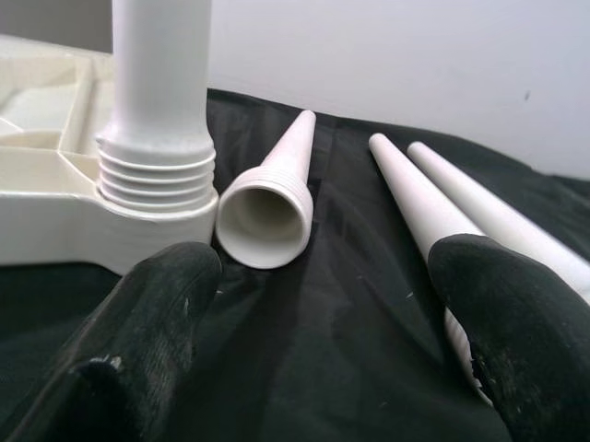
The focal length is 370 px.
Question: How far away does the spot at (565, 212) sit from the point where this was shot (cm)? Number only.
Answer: 43.0

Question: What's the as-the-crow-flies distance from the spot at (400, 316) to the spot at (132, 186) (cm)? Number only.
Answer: 14.1

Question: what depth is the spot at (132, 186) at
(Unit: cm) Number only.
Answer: 15.5

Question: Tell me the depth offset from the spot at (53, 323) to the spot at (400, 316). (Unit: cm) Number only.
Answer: 3.6

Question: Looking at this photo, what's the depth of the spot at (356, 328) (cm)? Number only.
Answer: 17.8

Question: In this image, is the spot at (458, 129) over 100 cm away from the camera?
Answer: no

